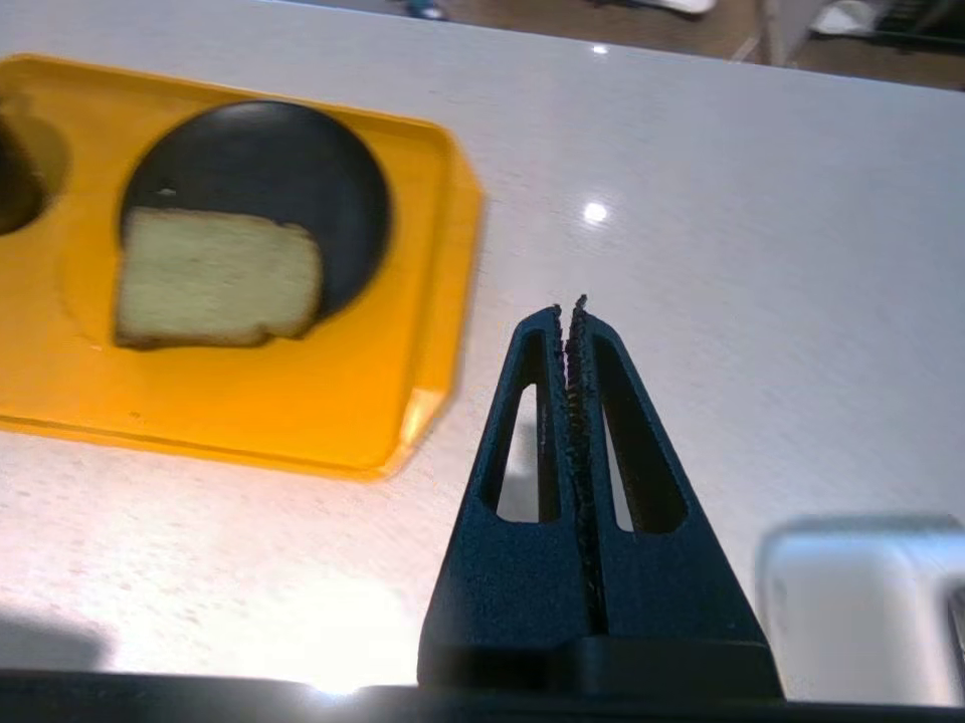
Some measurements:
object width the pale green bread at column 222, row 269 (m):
0.135
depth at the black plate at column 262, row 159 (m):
0.515
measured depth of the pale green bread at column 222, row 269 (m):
0.459
